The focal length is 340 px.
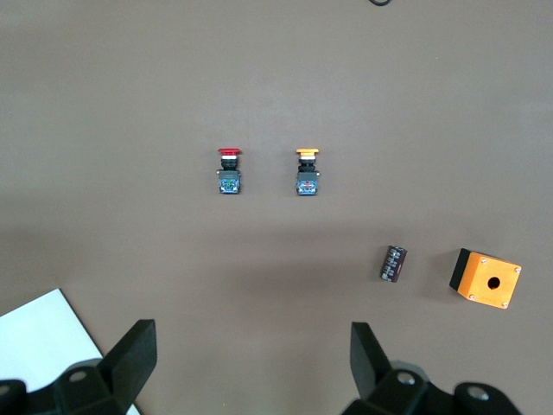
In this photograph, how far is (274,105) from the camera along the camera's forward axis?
0.590 meters

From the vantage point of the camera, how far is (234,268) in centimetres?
63.1

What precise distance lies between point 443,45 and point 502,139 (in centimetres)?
19.6

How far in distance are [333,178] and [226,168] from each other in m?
0.192

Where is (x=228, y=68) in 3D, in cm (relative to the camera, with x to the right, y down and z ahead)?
(-8.8, -24.5, 58.3)

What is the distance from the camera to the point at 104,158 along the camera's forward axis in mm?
609

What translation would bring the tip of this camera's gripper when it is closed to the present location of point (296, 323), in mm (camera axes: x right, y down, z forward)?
(46, 161, 479)

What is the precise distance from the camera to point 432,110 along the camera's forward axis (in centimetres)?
58.5

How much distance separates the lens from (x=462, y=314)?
633 millimetres

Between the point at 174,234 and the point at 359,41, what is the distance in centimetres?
47.8

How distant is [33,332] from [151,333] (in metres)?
0.547

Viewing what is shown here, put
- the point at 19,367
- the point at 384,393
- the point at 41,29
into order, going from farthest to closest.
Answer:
the point at 41,29
the point at 19,367
the point at 384,393

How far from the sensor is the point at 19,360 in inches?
19.79

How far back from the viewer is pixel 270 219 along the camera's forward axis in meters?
0.617

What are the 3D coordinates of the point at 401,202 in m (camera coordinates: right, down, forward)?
(0.223, -0.011, 0.608)

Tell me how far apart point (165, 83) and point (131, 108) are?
0.250ft

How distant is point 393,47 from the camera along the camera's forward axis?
0.573 metres

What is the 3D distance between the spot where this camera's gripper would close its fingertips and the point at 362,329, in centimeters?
5.3

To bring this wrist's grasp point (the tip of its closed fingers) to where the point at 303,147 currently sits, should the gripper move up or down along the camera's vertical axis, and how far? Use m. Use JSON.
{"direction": "up", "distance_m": 0.170}

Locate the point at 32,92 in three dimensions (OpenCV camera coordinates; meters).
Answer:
(-0.444, -0.209, 0.597)

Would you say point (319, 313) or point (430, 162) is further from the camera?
point (319, 313)

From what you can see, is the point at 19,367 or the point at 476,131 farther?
the point at 476,131

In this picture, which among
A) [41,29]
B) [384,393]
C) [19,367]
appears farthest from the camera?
[41,29]

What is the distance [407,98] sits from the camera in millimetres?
583

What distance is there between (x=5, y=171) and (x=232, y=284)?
47.3cm

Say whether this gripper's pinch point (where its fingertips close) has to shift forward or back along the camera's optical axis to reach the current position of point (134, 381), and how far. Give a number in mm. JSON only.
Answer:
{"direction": "back", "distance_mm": 36}
